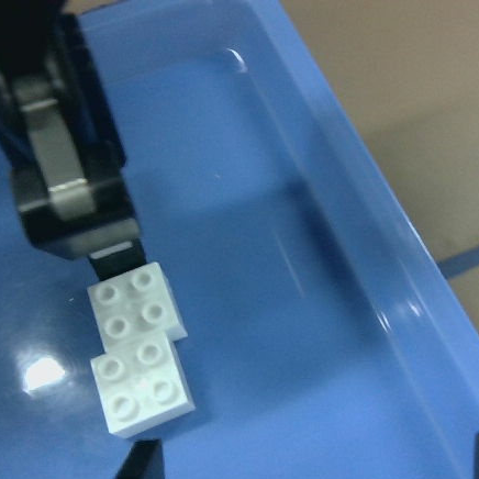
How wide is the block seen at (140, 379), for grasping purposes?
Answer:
0.034 m
